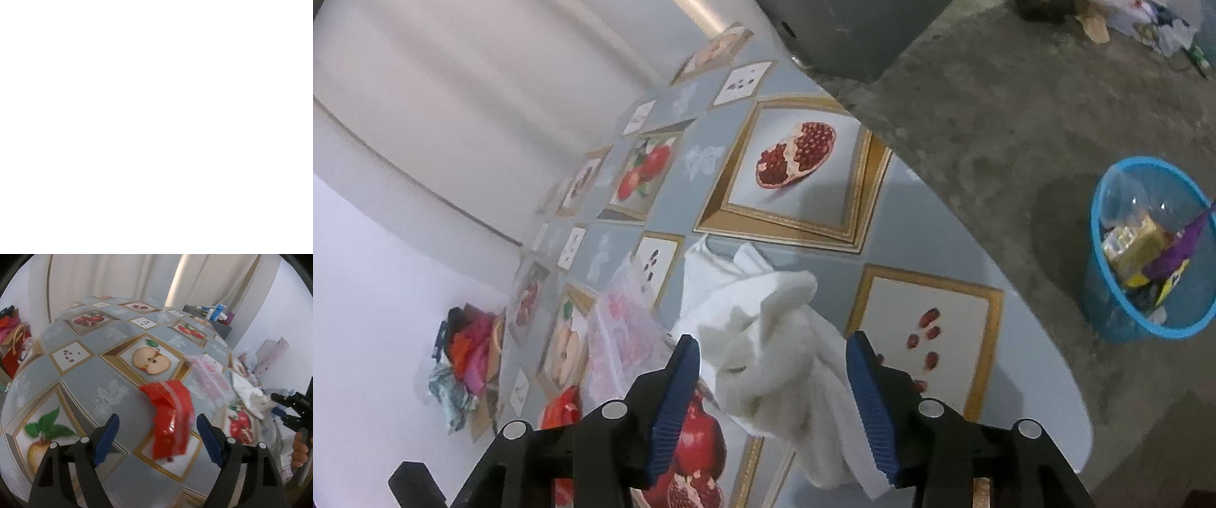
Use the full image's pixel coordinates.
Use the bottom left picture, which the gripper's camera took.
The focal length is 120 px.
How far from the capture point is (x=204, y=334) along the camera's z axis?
373 millimetres

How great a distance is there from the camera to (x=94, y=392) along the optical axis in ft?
0.471

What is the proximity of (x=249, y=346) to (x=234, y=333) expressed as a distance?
302 millimetres

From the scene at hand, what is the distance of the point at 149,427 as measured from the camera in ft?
0.453

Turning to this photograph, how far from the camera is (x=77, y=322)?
23.1cm

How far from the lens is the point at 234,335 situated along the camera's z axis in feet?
3.771

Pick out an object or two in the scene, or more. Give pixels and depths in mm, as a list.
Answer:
- counter (82, 379): 149 mm

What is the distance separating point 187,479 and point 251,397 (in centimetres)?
25.4

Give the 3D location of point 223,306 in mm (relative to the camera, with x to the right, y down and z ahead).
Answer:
(595, -702, 778)

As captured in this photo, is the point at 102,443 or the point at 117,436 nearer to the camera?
the point at 102,443

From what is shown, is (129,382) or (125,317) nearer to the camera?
(129,382)

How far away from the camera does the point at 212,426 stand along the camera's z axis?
0.292ft

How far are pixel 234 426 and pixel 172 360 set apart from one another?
6.65 inches

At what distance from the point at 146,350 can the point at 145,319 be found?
16.2 centimetres

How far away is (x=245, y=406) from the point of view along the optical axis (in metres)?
0.208

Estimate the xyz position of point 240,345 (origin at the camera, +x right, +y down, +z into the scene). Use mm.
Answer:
(1028, -496, 1158)

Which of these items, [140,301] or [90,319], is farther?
[140,301]

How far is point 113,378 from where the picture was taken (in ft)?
0.542
